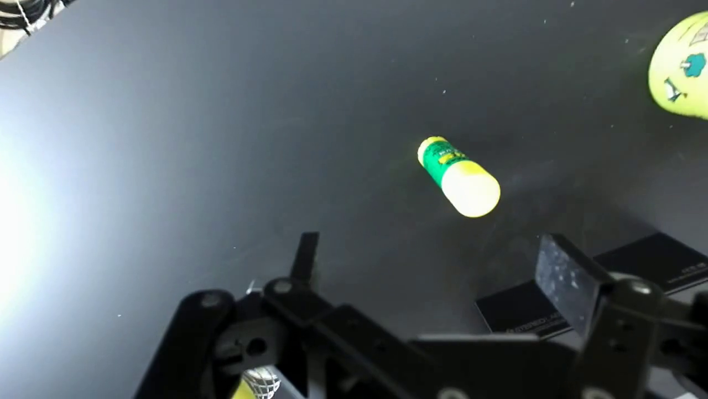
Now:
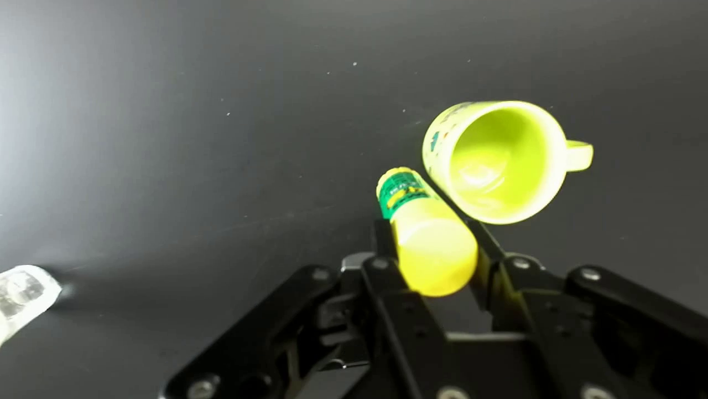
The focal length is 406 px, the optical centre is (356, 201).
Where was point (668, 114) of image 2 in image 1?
out of view
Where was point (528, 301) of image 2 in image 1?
on the gripper
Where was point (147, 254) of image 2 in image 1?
[383, 243]
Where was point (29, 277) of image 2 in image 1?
hidden
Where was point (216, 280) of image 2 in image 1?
[451, 252]
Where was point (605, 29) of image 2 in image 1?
out of view
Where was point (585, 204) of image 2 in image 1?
out of view
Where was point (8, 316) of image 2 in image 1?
hidden
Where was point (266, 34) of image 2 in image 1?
out of view
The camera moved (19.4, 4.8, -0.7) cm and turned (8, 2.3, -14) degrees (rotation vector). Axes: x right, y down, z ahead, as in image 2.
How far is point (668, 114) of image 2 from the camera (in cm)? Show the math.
Match in image 1: out of view, so can't triangulate
Estimated depth ≈ 37.6 cm
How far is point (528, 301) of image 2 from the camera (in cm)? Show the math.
Match in image 1: it moves with the camera, so can't triangulate
Estimated depth ≈ 10.1 cm
